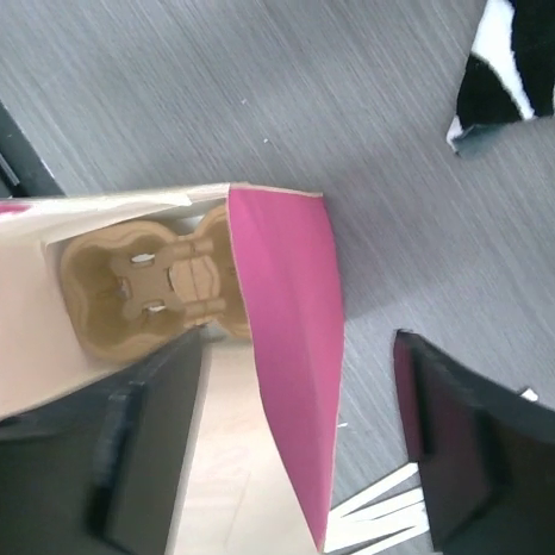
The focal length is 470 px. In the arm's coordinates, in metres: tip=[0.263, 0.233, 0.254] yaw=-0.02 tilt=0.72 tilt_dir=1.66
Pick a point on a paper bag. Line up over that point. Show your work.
Paper bag: at (6, 354)
Where the gripper would land: (332, 262)
Offset right in the image ≈ -0.220 m
Offset up in the image ≈ -0.058 m
Image right, in the arm's axes = (cos(yaw), sin(yaw)) = (cos(-0.02), sin(-0.02)) = (1.000, -0.020)
Image up, in the arm's axes = (-sin(yaw), cos(yaw)) = (0.020, 1.000)
Move = offset right × image right + offset up × image up = -0.220 × (1.000, -0.020) + (-0.058) × (0.020, 1.000) = (-0.221, -0.054) m
Goal = tip + move = (0.263, 0.233) + (-0.221, -0.054) = (0.042, 0.179) m
Distance to move = √((-0.221)² + (-0.054)²) = 0.228 m
Already lined up (within 0.02 m)? 0.228 ≥ 0.02, so no
